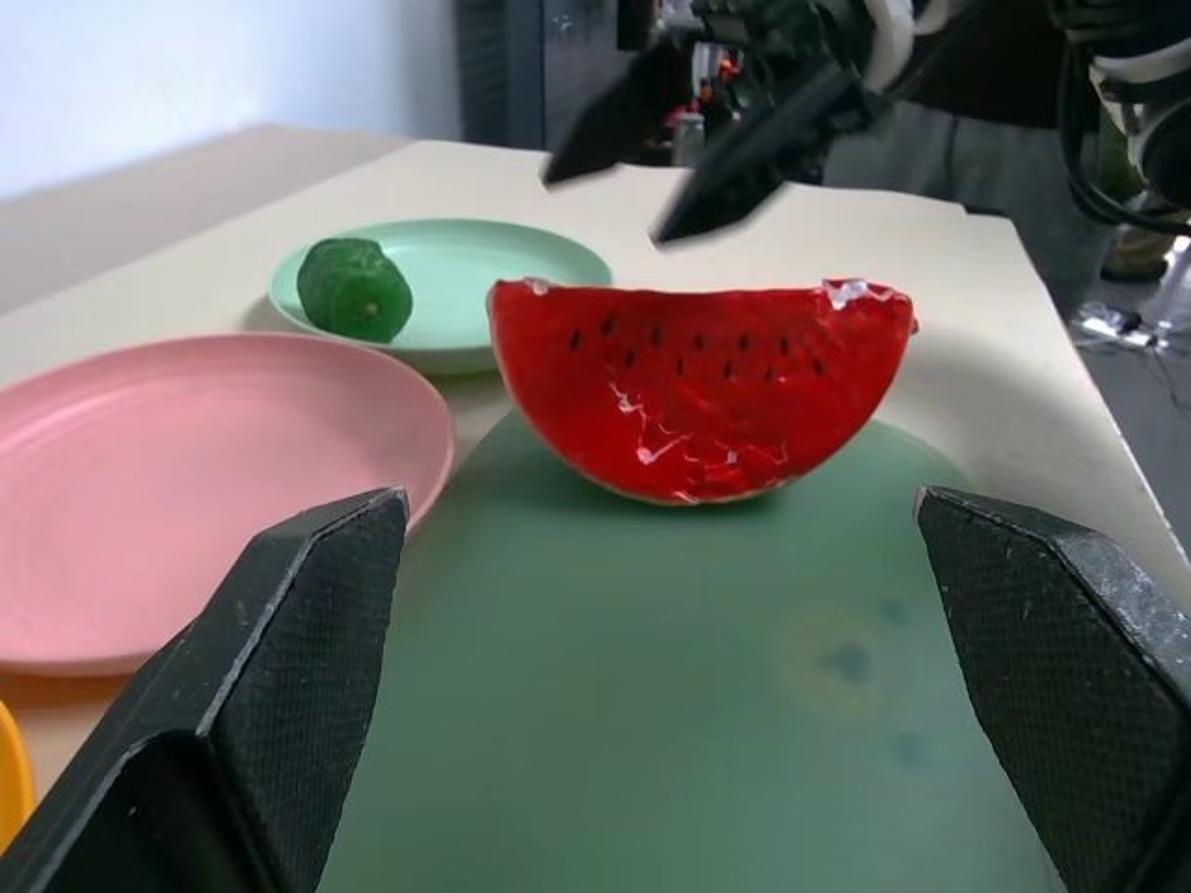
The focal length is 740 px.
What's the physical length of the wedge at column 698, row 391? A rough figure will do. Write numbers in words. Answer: fourteen centimetres
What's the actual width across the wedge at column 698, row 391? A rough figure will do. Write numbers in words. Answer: eight centimetres
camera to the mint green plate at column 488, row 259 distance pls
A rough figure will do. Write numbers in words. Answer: fifty centimetres
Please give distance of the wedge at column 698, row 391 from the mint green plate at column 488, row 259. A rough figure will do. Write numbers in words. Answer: twenty-seven centimetres
